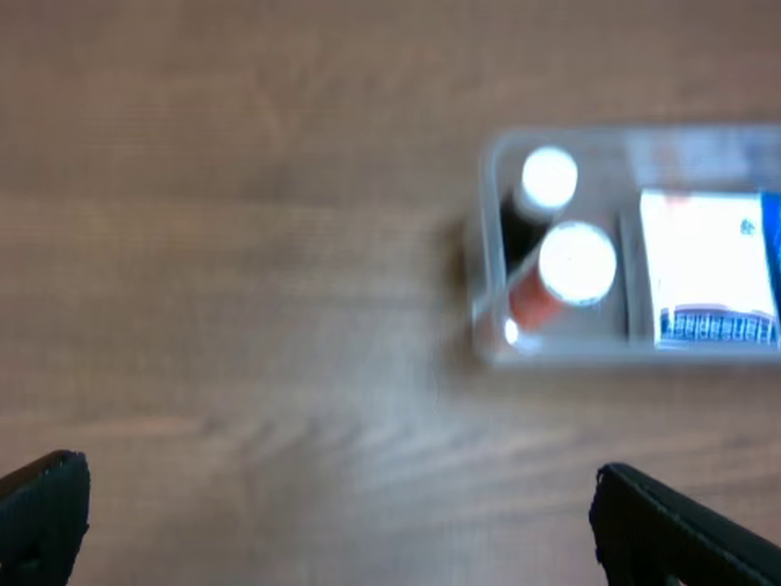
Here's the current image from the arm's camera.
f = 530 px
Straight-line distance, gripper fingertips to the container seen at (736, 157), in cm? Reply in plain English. The gap between the jaw tips and the container seen at (736, 157) is about 36.0 cm.
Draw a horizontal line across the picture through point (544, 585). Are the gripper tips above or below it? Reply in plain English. In the picture, the gripper tips are above point (544, 585).
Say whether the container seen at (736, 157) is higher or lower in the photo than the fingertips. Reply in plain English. The container seen at (736, 157) is higher in the photo.
